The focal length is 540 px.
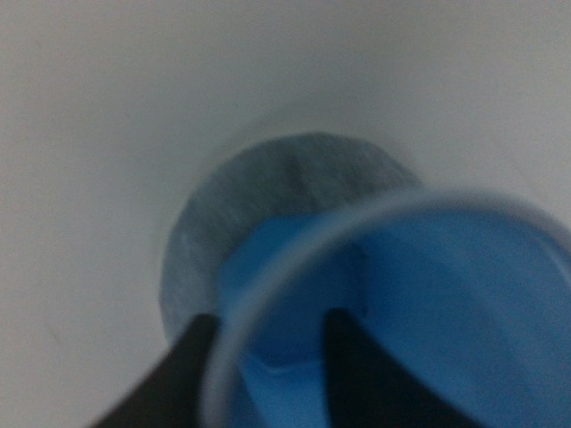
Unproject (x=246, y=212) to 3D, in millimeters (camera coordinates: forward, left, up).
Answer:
(157, 11, 1)

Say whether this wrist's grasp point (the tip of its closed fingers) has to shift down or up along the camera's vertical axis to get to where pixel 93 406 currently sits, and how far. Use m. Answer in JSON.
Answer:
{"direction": "down", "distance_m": 0.025}

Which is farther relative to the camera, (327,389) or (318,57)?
(318,57)

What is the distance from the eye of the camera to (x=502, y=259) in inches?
7.07

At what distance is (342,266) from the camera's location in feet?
0.54

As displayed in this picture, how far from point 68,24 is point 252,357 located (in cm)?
10.7

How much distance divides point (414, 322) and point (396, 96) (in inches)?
2.80

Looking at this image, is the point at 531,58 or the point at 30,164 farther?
the point at 531,58

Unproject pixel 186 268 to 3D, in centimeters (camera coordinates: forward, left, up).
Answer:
(15.4, 2.9, -1.6)

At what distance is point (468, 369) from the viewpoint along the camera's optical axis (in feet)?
0.59

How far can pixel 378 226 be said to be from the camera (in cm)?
16.6

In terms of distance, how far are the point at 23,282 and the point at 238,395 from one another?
0.224ft

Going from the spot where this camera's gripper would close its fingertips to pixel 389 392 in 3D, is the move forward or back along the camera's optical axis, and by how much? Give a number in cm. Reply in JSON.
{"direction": "back", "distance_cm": 3.7}

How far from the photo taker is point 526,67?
178 mm

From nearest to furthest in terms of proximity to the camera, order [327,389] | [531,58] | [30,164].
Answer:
[327,389] < [30,164] < [531,58]

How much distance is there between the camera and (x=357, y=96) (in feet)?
0.53

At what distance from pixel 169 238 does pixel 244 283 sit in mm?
25

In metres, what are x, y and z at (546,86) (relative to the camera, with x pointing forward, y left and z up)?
(0.180, -0.085, 0.042)

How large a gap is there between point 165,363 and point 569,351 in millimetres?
155

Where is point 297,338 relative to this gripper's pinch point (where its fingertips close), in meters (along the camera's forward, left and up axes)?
(0.043, -0.005, -0.008)

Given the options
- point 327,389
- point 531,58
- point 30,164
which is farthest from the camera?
point 531,58

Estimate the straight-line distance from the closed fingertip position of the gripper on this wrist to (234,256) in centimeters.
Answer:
4.4

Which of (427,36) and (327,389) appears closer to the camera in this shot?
(327,389)

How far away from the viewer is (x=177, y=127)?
0.15m

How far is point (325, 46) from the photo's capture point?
0.16 m

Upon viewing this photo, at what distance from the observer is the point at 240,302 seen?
15.6 cm
